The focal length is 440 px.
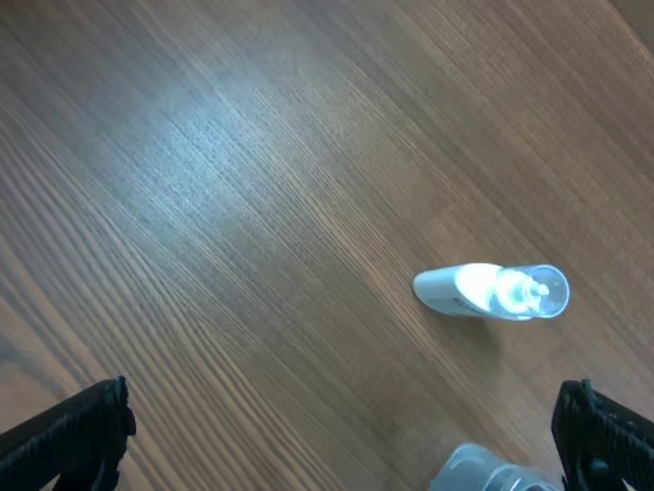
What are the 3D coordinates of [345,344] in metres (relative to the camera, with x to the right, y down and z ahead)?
(0.015, 0.081, 0.361)

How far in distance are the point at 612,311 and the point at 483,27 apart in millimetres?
295

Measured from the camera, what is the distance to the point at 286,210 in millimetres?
369

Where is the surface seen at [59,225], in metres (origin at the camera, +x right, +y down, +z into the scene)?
(-0.204, -0.015, 0.344)

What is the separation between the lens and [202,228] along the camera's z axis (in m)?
0.358

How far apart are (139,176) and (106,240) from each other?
0.056m

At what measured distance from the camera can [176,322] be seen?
1.135 ft

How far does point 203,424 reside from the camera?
339 millimetres

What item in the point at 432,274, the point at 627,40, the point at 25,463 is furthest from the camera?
the point at 627,40

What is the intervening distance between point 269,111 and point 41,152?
0.588 ft

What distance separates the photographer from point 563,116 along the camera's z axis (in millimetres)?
418

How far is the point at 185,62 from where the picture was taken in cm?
37.3

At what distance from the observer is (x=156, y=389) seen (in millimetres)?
338

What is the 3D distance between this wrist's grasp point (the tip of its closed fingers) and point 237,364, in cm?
27.0

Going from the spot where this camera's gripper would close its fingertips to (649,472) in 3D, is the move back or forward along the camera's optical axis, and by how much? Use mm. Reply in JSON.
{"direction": "back", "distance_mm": 31}

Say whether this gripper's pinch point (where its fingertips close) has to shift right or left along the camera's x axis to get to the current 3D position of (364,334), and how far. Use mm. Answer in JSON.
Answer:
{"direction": "right", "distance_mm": 28}

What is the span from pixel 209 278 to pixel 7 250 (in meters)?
0.148

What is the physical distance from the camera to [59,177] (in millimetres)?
348

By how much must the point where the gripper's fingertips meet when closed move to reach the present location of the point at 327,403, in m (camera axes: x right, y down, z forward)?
(-0.002, 0.092, 0.258)

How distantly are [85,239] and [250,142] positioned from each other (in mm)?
148

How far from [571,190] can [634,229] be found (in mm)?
75

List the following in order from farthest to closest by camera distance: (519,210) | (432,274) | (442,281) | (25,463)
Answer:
(519,210) → (432,274) → (442,281) → (25,463)

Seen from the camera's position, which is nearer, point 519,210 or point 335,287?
point 335,287

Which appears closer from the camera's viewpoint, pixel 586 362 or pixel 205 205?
pixel 205 205

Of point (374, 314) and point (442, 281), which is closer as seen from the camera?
point (442, 281)

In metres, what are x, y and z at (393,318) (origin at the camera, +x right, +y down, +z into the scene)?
(0.056, 0.061, 0.369)

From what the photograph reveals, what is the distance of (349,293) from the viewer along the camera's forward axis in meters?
0.367
